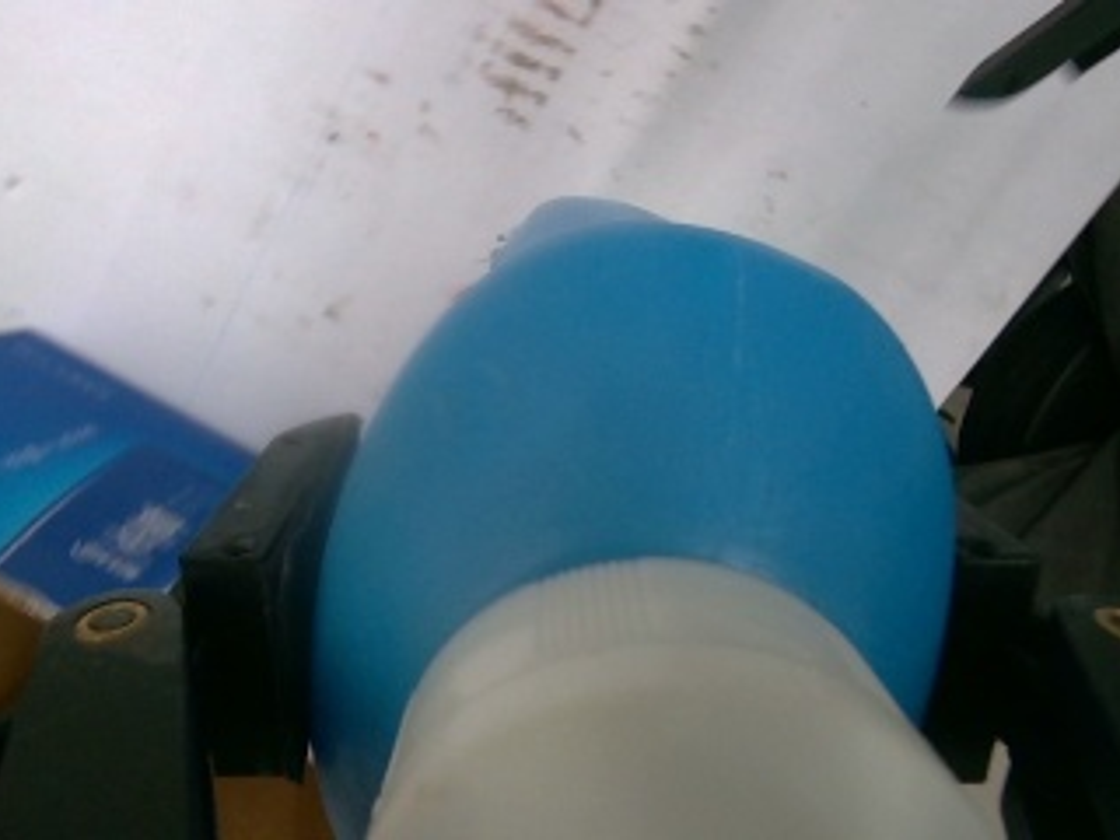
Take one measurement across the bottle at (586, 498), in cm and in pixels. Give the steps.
Actual size ≈ 6.3 cm
Edges: (328, 548), (940, 431)
Size in pixels = sqrt((940 - 328)^2 + (548 - 431)^2) = 623 px
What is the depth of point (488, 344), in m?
0.07
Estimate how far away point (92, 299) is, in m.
0.35
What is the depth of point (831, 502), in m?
0.07
